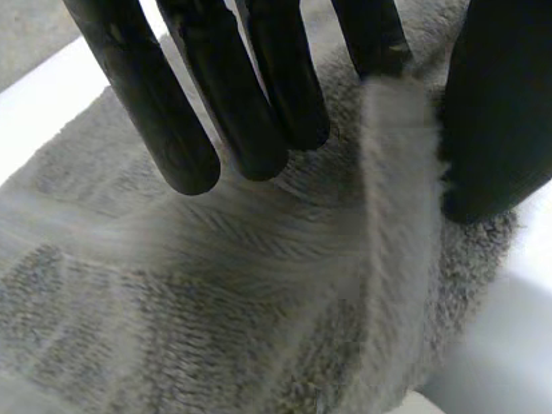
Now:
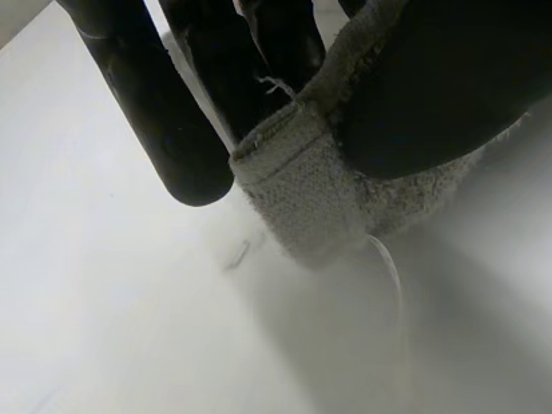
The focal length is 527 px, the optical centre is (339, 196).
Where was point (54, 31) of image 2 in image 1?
out of view
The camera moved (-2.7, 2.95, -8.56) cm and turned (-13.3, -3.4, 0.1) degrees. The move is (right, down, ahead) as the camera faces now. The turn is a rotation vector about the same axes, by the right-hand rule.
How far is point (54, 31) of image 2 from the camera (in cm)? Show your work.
In image 1: out of view, so can't triangulate
Estimated depth ≈ 60.2 cm
